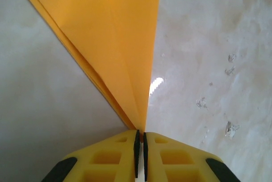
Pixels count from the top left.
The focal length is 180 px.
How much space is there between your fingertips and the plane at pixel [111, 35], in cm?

~6 centimeters

